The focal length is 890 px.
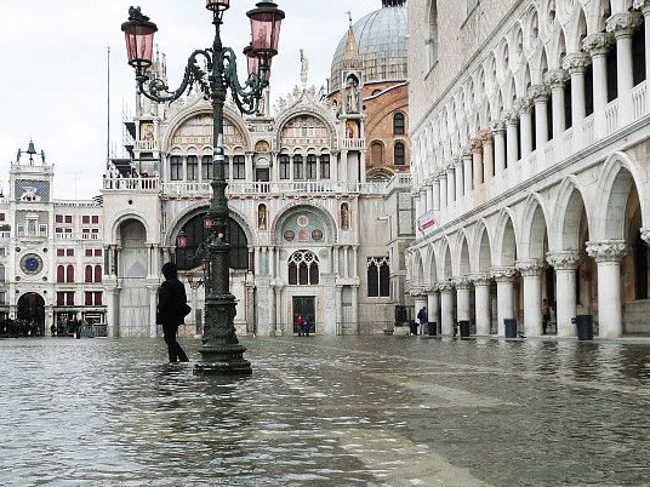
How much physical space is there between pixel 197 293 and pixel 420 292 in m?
14.3

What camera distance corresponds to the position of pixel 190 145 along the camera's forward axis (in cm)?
5265

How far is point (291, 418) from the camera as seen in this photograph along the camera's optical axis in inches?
249

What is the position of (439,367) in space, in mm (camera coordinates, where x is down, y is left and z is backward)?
(1726, -1587, -12401)

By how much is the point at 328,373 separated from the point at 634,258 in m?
15.6

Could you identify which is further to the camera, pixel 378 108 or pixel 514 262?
pixel 378 108

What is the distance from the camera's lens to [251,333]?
1994 inches

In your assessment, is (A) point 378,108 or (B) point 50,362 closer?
(B) point 50,362

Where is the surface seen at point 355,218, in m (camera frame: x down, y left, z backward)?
(-1.45, -1.81, -52.99)

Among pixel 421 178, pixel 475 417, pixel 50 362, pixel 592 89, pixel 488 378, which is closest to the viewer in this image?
pixel 475 417

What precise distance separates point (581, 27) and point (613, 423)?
18.7m

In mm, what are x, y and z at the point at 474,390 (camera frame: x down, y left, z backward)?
(1377, -1397, -8358)

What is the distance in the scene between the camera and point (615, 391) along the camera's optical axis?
7.77 metres

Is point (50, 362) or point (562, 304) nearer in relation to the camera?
point (50, 362)

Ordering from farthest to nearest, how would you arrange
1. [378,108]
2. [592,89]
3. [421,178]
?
[378,108]
[421,178]
[592,89]

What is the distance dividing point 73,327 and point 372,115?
25965 mm

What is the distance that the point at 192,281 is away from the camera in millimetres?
50767

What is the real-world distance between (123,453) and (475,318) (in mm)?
30432

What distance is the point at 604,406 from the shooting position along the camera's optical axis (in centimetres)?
668

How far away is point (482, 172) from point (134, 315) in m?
25.3

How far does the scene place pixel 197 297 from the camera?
166 feet

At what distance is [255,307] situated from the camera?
51513 mm

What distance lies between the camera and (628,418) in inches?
231
